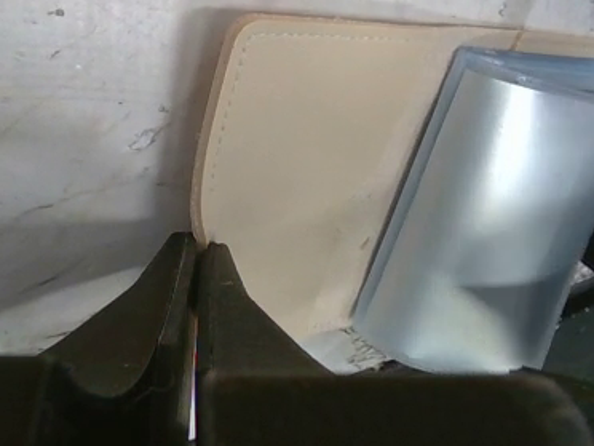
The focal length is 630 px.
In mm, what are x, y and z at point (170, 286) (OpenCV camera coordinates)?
(-22, 11, 109)

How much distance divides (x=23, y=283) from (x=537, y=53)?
159mm

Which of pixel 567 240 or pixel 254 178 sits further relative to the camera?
pixel 567 240

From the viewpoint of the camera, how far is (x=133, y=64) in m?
0.120

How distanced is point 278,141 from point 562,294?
0.369 ft

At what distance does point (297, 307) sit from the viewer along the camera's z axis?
0.627ft

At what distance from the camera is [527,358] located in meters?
0.207

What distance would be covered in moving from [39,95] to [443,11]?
10.4 centimetres

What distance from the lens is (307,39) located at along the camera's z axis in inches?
5.41

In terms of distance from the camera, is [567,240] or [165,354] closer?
[165,354]

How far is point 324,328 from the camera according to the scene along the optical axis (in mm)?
207

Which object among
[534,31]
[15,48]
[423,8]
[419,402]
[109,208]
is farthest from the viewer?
[534,31]

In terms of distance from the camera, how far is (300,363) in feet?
0.262

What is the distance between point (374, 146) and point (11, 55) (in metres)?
0.097

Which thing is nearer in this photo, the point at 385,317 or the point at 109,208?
the point at 109,208

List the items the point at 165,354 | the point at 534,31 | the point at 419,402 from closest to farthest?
the point at 419,402 < the point at 165,354 < the point at 534,31

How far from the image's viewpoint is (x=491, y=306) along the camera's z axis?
0.195 m

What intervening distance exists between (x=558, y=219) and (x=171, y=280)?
0.408ft

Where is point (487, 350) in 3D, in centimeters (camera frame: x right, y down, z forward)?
(5.8, 3.9, 20.2)

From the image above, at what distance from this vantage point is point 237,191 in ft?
0.489

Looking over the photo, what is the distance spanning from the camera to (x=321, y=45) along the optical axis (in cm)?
14.0

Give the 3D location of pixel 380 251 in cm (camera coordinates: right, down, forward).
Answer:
(2.5, 0.9, 19.9)

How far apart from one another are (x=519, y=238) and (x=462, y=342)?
0.120 feet
